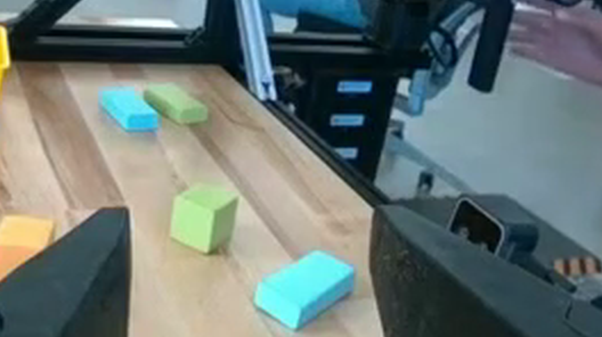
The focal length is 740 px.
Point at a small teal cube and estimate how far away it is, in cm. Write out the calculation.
Pixel: (297, 292)
Opposite edges: (290, 266), (321, 311)
Apparent size = √((321 - 290)² + (311 - 266)²) = 55 px
True size ≈ 3.1 cm
Distance = focal length · true size / apparent size = 740 · 3.1 / 55 = 41.7 cm
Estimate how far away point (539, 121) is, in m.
3.331
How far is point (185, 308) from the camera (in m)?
0.405
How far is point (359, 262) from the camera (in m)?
0.473
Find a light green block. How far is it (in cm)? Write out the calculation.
Pixel: (201, 224)
Opposite edges: (198, 248), (208, 185)
Apparent size = √((208 - 198)² + (248 - 185)²) = 64 px
True size ≈ 4.0 cm
Distance = focal length · true size / apparent size = 740 · 4.0 / 64 = 46.2 cm
